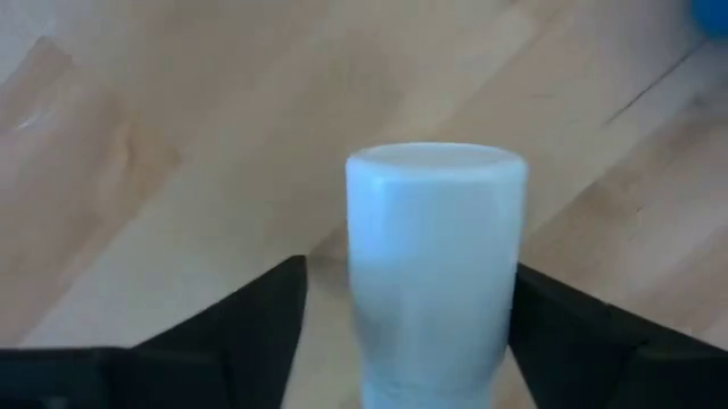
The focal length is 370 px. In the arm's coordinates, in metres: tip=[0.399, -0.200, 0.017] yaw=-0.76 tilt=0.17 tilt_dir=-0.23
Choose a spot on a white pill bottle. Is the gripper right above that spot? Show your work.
White pill bottle: at (433, 261)
Going straight down, the gripper lands at: (401, 272)
Gap right in the image ≈ -0.002 m
Gap up in the image ≈ 0.018 m
Image right, in the arm's axes = (cos(yaw), sin(yaw)) = (cos(-0.76), sin(-0.76)) = (0.725, -0.689)
Image up, in the arm's axes = (-sin(yaw), cos(yaw)) = (0.689, 0.725)
Move = gap right × image right + gap up × image up = -0.002 × (0.725, -0.689) + 0.018 × (0.689, 0.725) = (0.011, 0.014) m
Target = tip + move = (0.399, -0.200) + (0.011, 0.014) = (0.410, -0.186) m
Length of the move = √(0.011² + 0.014²) = 0.018 m
Lined up (within 0.02 m)? 0.018 < 0.02, so yes
